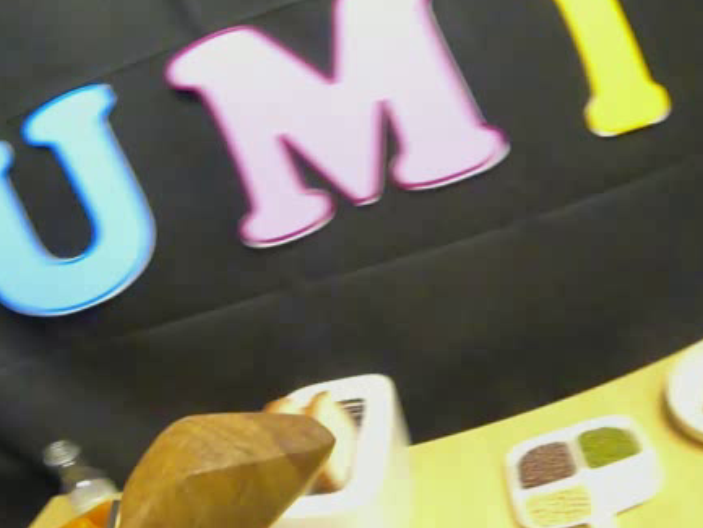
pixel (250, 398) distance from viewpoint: 28.3 inches.
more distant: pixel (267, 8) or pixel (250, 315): Pixel (250, 315).
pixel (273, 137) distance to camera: 24.9 inches.
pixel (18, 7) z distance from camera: 21.0 inches.
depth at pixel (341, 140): 25.4 inches.
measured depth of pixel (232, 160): 24.9 inches.
